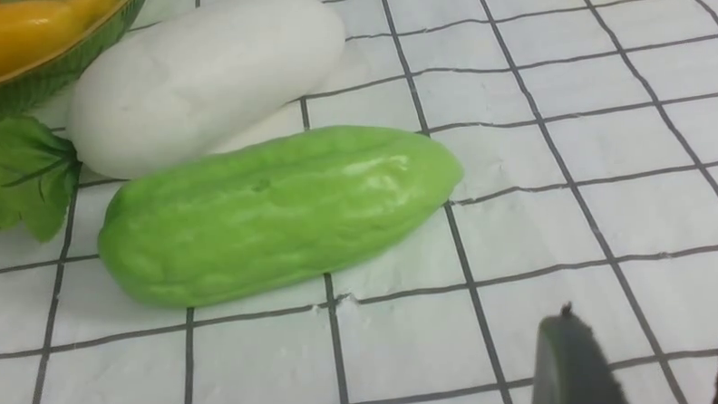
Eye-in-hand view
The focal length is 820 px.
how about pixel <169, 158>, is it farther than 6.3in from the camera yes
What depth does the camera see pixel <81, 274> at (inches)? 11.9
Measure how much further back pixel <117, 24> is relative to pixel <136, 252>. Answer in inches. 4.5
